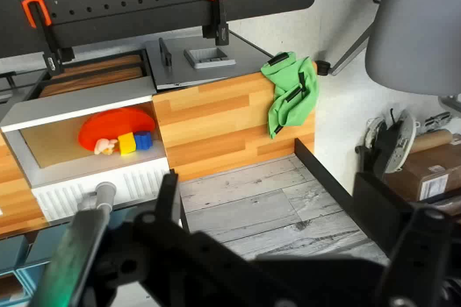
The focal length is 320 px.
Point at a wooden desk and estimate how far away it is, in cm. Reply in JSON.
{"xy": [209, 122], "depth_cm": 78.7}
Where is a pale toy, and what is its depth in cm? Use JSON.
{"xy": [104, 145], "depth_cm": 80.7}
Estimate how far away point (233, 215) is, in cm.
74.1
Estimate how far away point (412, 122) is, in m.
1.424
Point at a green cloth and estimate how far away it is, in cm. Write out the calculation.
Location: (294, 108)
Endpoints: (287, 52), (296, 126)
Size in pixels = √((296 − 287)² + (126 − 52)²) = 75 px
True size ≈ 17.8 cm
Distance = focal length × true size / size in pixels = 320 × 17.8 / 75 = 75.9 cm
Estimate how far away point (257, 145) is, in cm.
85.2
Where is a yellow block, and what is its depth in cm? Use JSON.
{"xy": [127, 143], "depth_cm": 82.0}
